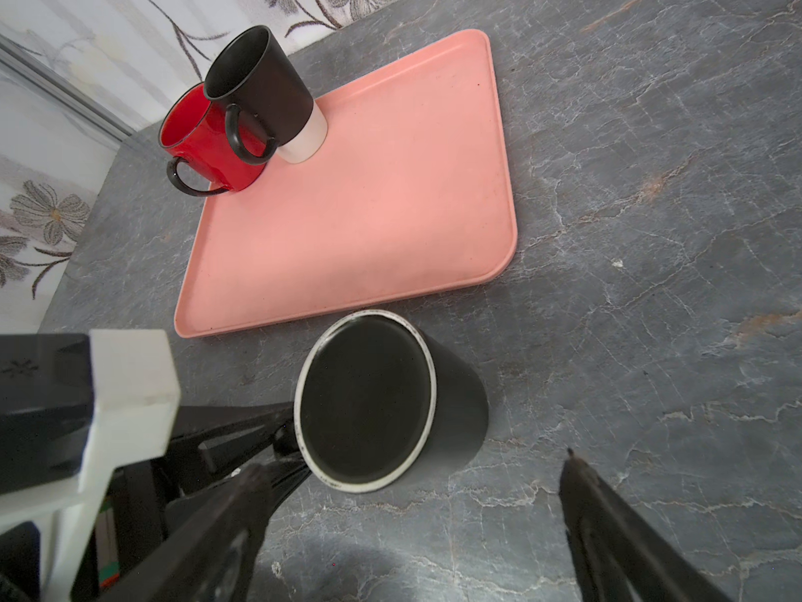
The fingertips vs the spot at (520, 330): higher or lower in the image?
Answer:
Lower.
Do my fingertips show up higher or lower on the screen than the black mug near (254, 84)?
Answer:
Lower.
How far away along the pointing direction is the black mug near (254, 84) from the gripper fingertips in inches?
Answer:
About 12.1 inches.
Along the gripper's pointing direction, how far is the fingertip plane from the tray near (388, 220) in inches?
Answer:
About 9.8 inches.
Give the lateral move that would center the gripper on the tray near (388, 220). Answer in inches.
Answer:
Left by 0.8 inches.
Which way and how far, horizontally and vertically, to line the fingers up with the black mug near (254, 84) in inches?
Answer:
Left by 5.7 inches, up by 4.1 inches.
